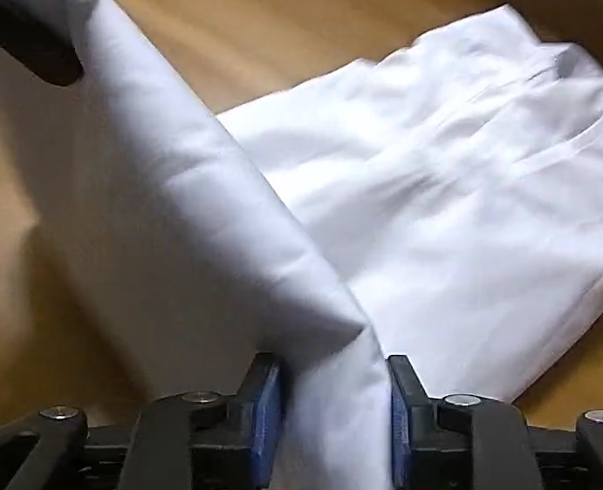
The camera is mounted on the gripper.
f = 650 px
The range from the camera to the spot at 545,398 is 336 millimetres.
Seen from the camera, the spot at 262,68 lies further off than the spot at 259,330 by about 305 millimetres.
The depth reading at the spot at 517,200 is 344 millimetres.
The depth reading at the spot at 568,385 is 342 millimetres.
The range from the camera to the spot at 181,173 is 149 millimetres.
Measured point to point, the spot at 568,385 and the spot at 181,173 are 281 millimetres apart.
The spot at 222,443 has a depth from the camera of 94 millimetres.
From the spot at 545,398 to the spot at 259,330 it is 247 millimetres.
